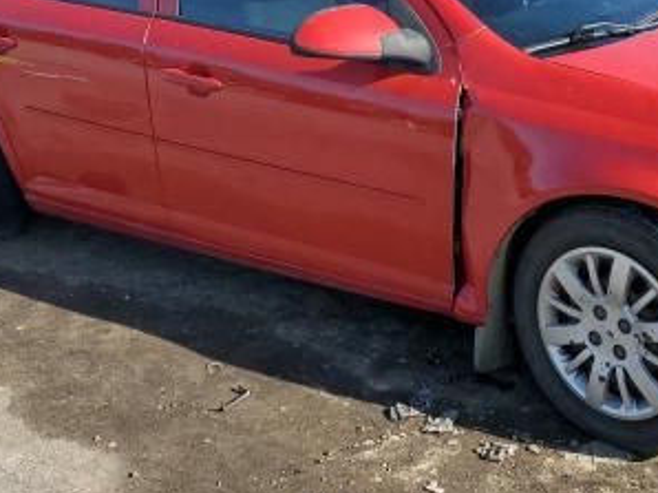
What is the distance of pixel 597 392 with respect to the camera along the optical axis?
3.43 meters

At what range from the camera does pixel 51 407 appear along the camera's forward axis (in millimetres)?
4032

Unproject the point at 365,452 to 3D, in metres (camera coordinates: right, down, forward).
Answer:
(0.11, 0.60, 3.58)

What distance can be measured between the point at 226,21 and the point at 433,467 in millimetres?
1646

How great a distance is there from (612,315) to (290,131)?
3.98ft

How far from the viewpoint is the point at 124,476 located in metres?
3.59

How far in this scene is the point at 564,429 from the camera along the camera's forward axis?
140 inches

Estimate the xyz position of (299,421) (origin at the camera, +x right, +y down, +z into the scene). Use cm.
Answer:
(-9, 53, 379)

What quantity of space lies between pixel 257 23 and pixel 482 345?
4.25ft

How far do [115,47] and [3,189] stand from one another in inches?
49.5

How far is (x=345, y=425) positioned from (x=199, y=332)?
0.93m

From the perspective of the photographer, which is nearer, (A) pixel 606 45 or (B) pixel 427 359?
(A) pixel 606 45

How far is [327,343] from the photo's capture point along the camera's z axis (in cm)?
428

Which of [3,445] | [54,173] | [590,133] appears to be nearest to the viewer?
[590,133]

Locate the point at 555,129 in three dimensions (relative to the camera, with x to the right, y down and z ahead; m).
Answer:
(0.62, -0.32, 3.26)

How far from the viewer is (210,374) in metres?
4.15

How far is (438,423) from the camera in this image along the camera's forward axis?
368 centimetres

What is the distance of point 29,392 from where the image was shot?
4.15 meters

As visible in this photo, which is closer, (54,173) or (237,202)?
(237,202)

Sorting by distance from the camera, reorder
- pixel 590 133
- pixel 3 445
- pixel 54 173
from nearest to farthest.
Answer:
pixel 590 133, pixel 3 445, pixel 54 173

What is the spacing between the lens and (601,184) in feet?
10.4

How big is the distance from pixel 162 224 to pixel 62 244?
1059 mm
